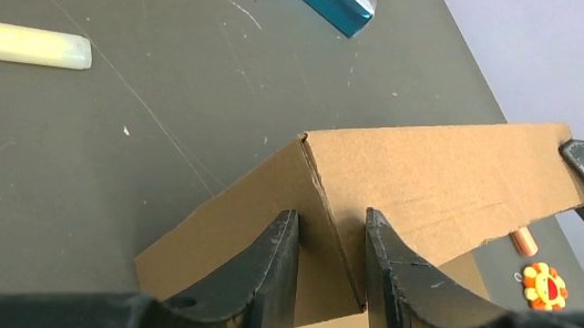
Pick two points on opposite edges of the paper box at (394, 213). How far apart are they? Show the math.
Actual size ≈ 28.9 cm
Edge pixels: (137, 256), (581, 183)
Size in the image = √((581 - 137)² + (256 - 183)²) = 450 px
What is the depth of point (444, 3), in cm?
72.5
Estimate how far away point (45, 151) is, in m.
0.26
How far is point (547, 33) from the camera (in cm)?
68.5
